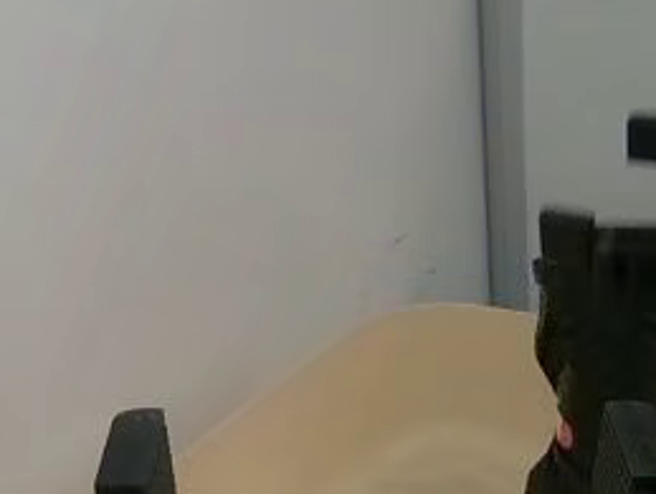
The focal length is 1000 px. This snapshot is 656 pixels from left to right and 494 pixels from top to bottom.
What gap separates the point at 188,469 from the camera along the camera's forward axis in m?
0.421

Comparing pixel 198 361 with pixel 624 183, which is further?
pixel 624 183

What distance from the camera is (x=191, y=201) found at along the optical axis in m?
0.459

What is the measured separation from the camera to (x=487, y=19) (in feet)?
2.055

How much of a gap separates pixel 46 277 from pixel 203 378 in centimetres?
11.8

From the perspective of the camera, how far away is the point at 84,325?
0.425 meters

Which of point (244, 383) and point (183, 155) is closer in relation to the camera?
point (183, 155)

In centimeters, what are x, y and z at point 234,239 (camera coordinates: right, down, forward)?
(-4.5, -0.3, 48.8)

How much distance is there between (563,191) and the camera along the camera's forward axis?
66.1 centimetres

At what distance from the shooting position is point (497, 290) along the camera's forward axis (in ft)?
2.429

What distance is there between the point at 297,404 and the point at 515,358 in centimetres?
12.0

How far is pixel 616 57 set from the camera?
593 mm

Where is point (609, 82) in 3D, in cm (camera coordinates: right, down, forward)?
(16.8, -9.7, 60.4)

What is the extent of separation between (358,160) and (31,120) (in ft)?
0.728

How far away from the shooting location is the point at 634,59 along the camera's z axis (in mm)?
588

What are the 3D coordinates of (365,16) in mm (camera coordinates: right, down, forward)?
(20, -119, 534)

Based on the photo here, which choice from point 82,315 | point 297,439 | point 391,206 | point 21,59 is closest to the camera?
point 21,59

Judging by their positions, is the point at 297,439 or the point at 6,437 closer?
the point at 6,437

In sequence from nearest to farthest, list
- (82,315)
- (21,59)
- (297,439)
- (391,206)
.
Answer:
(21,59), (82,315), (297,439), (391,206)

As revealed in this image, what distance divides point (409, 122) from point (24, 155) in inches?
10.66

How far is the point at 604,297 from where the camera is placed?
0.337 metres

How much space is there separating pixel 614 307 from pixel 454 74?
315mm

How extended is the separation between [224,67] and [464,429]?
23.6 centimetres
